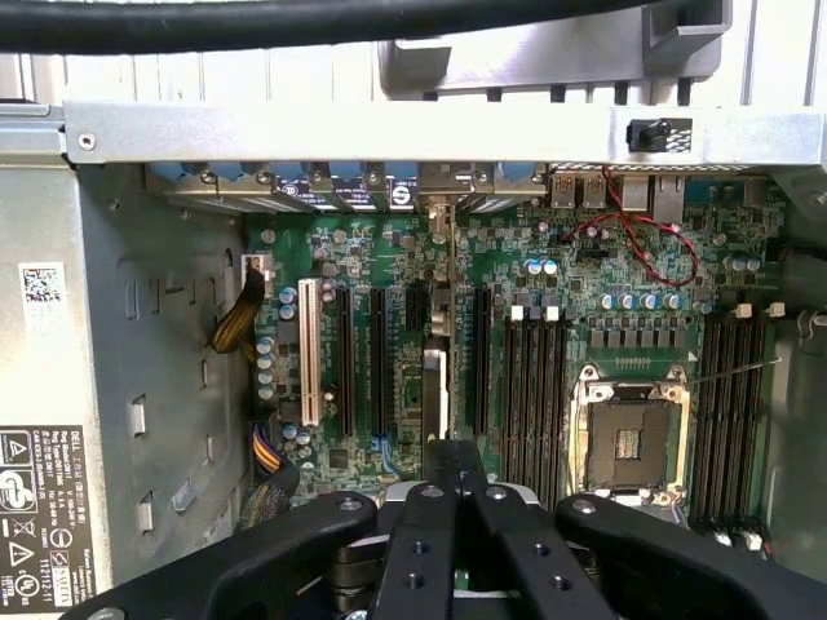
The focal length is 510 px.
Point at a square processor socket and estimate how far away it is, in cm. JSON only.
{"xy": [627, 429], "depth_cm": 31.6}
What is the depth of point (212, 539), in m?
0.258
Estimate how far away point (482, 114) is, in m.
0.146
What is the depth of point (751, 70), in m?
0.313
